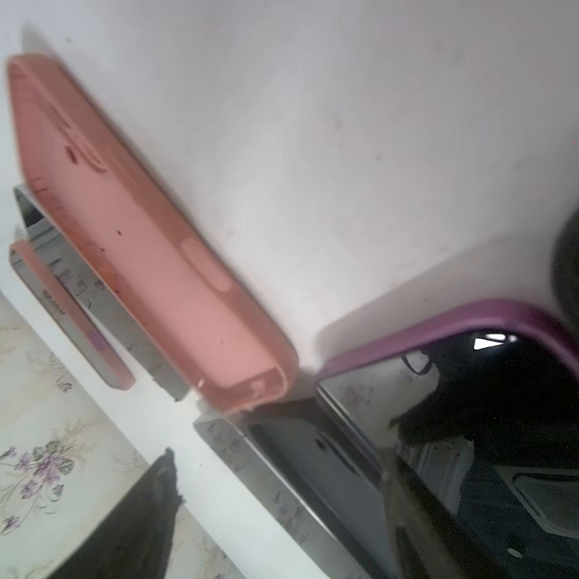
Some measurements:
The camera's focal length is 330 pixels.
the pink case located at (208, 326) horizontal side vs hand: left
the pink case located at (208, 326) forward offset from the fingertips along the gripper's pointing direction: 2.6 inches
